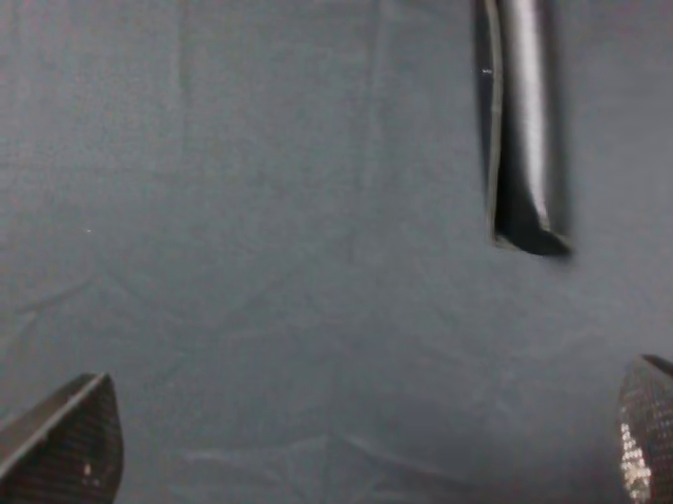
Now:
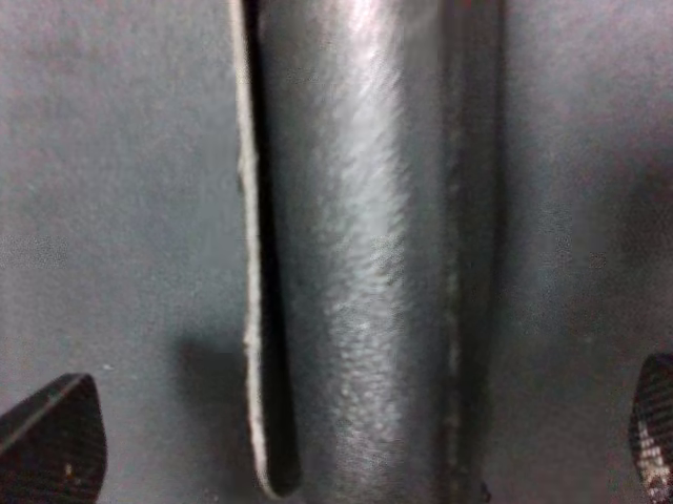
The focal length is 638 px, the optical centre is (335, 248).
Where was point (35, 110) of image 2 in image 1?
[386, 96]
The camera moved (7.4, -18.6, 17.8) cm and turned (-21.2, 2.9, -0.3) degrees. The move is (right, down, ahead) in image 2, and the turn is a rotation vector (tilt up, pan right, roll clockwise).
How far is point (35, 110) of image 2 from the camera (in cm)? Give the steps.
Same point in image 1: (386, 96)
Lens distortion: small
Without the rotation = (386, 96) rotated by (21.2, -2.9, 0.3) degrees = (361, -191)
Disparity in x = 361 - 35 = 326 px
Pixels from centre = 361 - 335 = 26 px
Depth = (focal length * move right - pixels from centre * move ahead) / disparity = (638 * 7.4 - 26 * 17.8) / 326 = (4721.2 - 462.8) / 326 = 4258.4 / 326 = 13.1 cm
